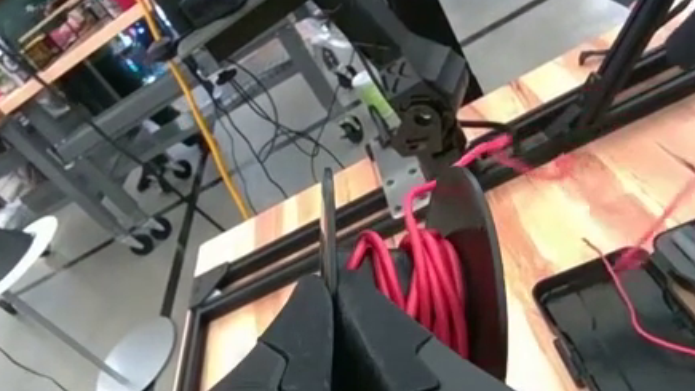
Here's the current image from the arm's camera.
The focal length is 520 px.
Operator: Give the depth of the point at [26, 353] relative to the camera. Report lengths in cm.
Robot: 241.2 cm.
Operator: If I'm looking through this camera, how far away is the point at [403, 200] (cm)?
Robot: 61.4 cm.
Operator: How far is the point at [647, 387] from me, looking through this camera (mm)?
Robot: 375 mm.
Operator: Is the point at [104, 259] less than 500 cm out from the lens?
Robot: Yes.
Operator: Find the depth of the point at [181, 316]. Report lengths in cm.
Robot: 204.4 cm.
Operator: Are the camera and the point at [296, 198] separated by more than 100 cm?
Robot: No.
